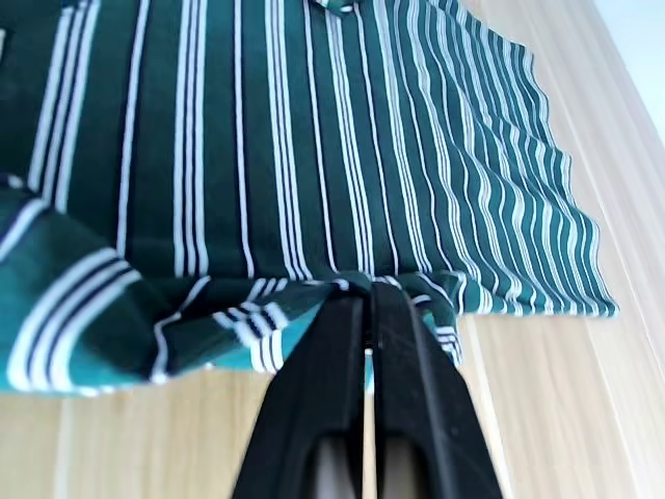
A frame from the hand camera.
- the spot at pixel <27, 396> distance from lens: 3.7 inches
- Distance (the spot at pixel <494, 171>, the spot at pixel <422, 300>): 6.7 inches
- camera range to the spot at pixel <277, 154>: 6.6 inches
